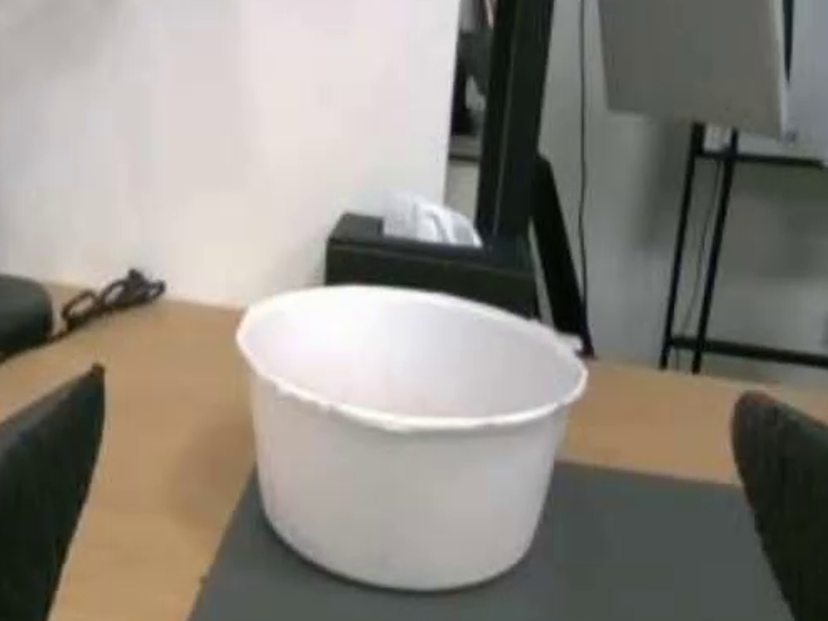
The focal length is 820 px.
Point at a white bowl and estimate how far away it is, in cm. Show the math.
Pixel: (372, 469)
Edges: (253, 399), (549, 477)
Apparent size = sqrt((549 - 253)^2 + (477 - 399)^2) = 306 px
True size: about 18.0 cm
Depth = focal length * true size / apparent size = 820 * 18.0 / 306 = 48.2 cm
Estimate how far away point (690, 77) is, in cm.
183.8
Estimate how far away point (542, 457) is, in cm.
48.0
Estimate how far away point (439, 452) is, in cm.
44.1
